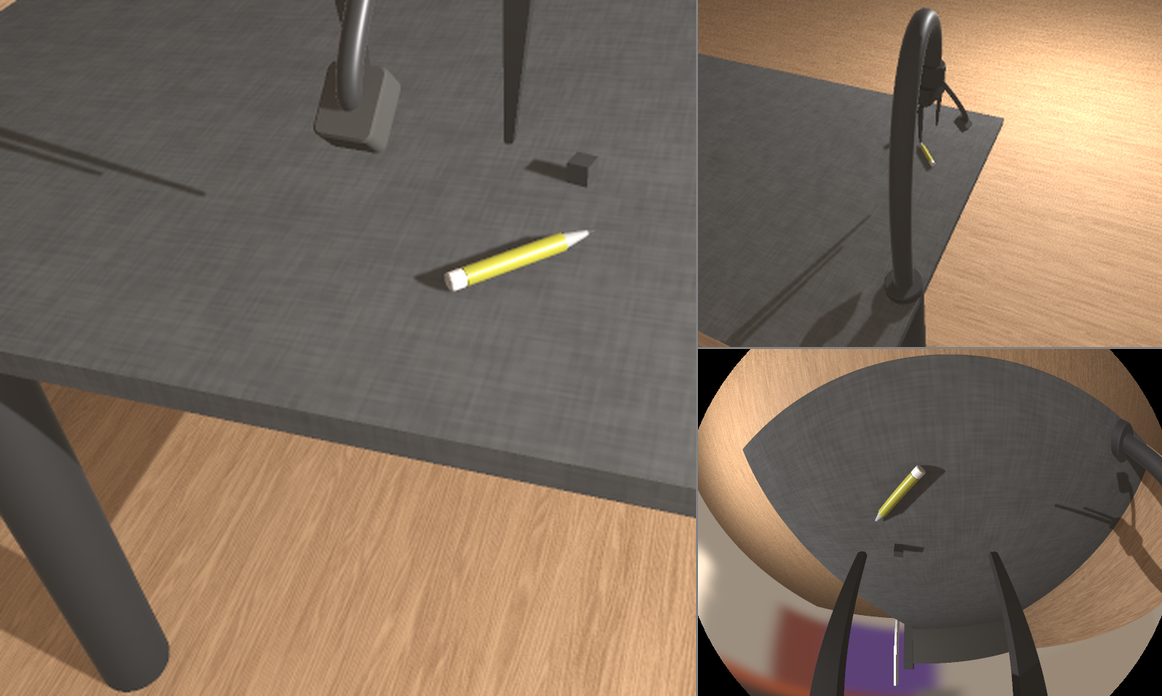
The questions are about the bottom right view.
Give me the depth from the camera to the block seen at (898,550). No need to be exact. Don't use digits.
twenty-nine centimetres
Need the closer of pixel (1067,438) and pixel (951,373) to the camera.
pixel (951,373)
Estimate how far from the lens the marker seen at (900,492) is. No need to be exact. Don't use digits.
twenty centimetres
